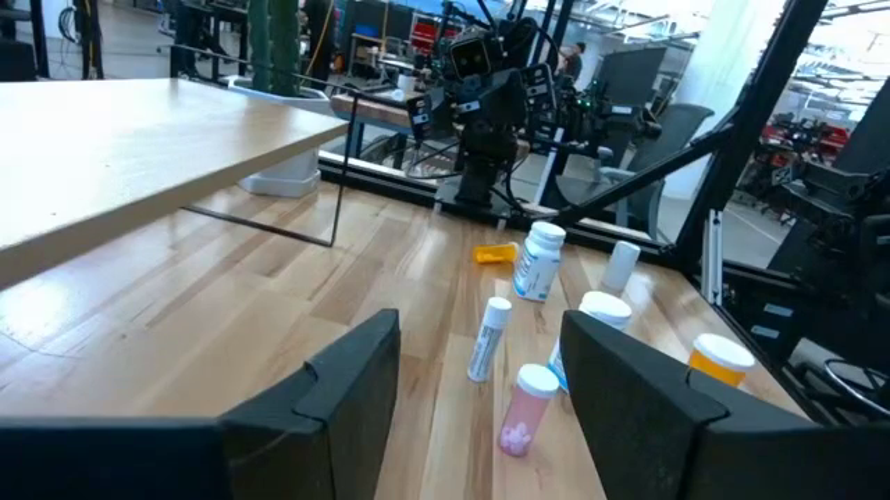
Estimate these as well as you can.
Question: To bring the camera into contact with one of the white blue-labelled bottle near <538, 261> or the pink vial, which needs less travel?
Answer: The pink vial

Question: Towing the pink vial and the white blue-labelled bottle near <538, 261> away from the lens together, is the pink vial the trailing one?
Answer: Yes

